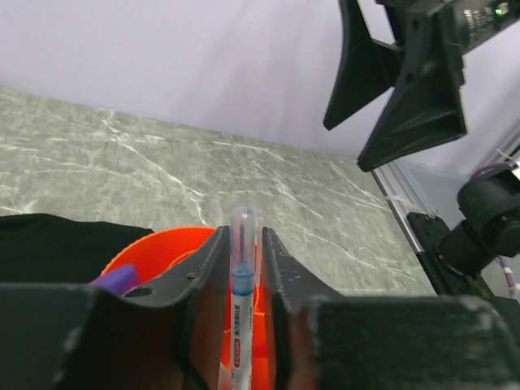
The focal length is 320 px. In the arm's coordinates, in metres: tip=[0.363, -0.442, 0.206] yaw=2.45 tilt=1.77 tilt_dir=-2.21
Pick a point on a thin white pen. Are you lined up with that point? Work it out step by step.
Thin white pen: pixel (241, 280)
Spot straight below the gripper: (245, 238)
Error right in the image ≈ 0.003 m
Error up in the image ≈ -0.011 m
Image right, in the arm's axes = (cos(yaw), sin(yaw)) = (cos(2.45), sin(2.45)) = (-0.770, 0.638)
Image up, in the arm's axes = (-sin(yaw), cos(yaw)) = (-0.638, -0.770)
Move = error right × image right + error up × image up = 0.003 × (-0.770, 0.638) + (-0.011) × (-0.638, -0.770) = (0.005, 0.010) m
Target = tip + move = (0.363, -0.442) + (0.005, 0.010) = (0.368, -0.432) m
Length of the move = √(0.005² + 0.010²) = 0.011 m
Lined up (within 0.02 m)? 0.011 < 0.02, so yes
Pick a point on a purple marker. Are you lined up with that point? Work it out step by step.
Purple marker: pixel (114, 278)
Spot straight below the gripper: (245, 238)
Error right in the image ≈ -0.059 m
Error up in the image ≈ -0.007 m
Image right, in the arm's axes = (cos(yaw), sin(yaw)) = (cos(2.45), sin(2.45)) = (-0.770, 0.638)
Image up, in the arm's axes = (-sin(yaw), cos(yaw)) = (-0.638, -0.770)
Move = error right × image right + error up × image up = -0.059 × (-0.770, 0.638) + (-0.007) × (-0.638, -0.770) = (0.050, -0.032) m
Target = tip + move = (0.363, -0.442) + (0.050, -0.032) = (0.413, -0.474) m
Length of the move = √(0.050² + (-0.032)²) = 0.059 m
Lined up (within 0.02 m)? 0.059 ≥ 0.02, so no
